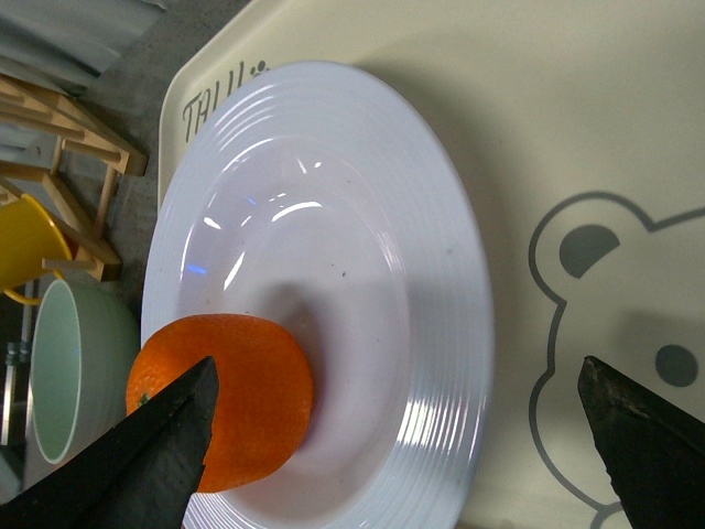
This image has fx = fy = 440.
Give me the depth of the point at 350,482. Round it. The depth is 16 cm.
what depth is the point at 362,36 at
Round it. I'd estimate 19 cm.
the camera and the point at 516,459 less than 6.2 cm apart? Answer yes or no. No.
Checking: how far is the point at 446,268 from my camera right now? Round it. Its depth is about 12 cm.
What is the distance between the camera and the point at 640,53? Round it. Around 12 cm.
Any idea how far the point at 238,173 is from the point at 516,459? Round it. Estimated: 17 cm.
